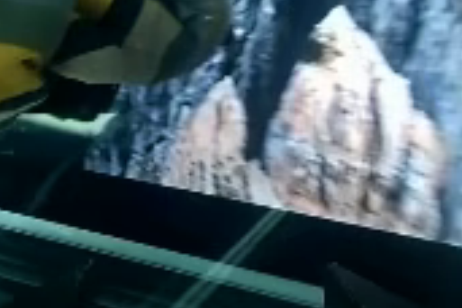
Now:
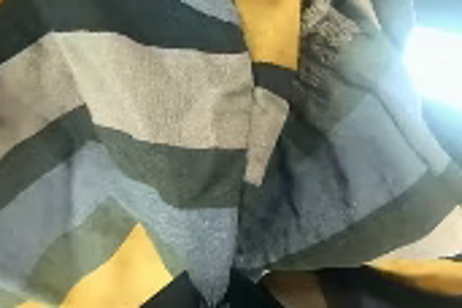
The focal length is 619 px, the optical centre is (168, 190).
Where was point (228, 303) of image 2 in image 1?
on the gripper
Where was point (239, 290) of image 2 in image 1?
on the gripper
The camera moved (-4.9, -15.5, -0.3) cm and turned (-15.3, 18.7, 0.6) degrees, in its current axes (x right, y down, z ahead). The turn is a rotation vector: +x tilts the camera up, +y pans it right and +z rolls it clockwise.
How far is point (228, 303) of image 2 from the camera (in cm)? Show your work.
Match in image 1: it moves with the camera, so can't triangulate
Depth by eye ≈ 13.8 cm
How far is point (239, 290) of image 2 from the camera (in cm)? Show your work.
Match in image 1: it moves with the camera, so can't triangulate
Depth by eye ≈ 14.2 cm
